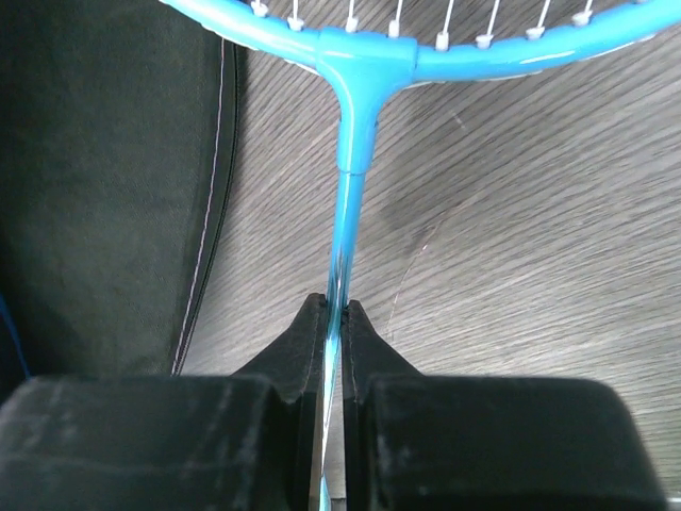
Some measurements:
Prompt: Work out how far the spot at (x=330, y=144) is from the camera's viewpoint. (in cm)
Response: Roughly 15.9 cm.

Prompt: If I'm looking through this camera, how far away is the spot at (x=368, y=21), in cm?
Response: Somewhere near 13.1 cm.

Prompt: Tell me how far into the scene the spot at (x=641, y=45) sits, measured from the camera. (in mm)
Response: Roughly 106 mm.

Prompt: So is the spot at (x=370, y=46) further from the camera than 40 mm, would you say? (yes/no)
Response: Yes.

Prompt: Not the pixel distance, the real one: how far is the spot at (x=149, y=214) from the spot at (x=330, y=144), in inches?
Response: Best guess: 3.8 in.

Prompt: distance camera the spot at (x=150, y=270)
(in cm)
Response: 21.2 cm or so.

